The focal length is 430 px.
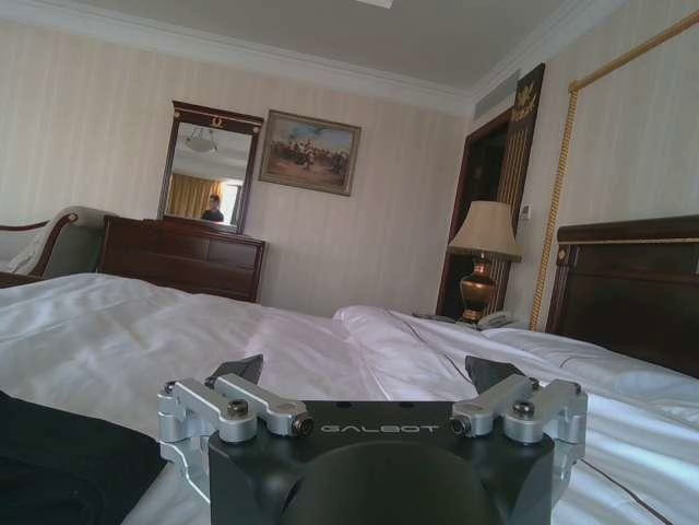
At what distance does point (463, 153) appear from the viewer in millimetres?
3840

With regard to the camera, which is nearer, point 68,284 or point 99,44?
point 68,284

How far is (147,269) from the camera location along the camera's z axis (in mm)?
3129

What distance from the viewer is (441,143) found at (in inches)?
151.60

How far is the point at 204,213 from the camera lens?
11.751ft

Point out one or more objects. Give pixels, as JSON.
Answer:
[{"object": "T-shirt", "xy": [66, 465]}]

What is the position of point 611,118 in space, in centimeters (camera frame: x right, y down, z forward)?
(125.2, -69.4, 199.0)

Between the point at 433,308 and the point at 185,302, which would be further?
the point at 433,308

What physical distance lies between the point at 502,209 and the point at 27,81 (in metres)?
3.789

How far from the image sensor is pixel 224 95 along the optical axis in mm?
3613

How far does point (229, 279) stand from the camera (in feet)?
10.497

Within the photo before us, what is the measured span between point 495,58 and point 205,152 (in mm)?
2405

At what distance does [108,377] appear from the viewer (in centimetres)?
67.1

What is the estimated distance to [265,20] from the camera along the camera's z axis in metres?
3.181

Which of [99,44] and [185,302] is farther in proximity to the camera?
[99,44]

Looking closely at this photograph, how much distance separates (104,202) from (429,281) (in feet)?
9.387

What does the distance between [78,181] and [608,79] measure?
12.357 ft

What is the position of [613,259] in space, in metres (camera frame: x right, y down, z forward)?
(1.130, -0.028, 1.784)
